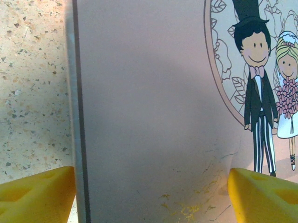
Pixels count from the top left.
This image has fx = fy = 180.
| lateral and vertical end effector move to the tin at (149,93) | left: 0.1 centimetres and up: 4.1 centimetres |
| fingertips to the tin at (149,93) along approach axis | 1.3 centimetres |
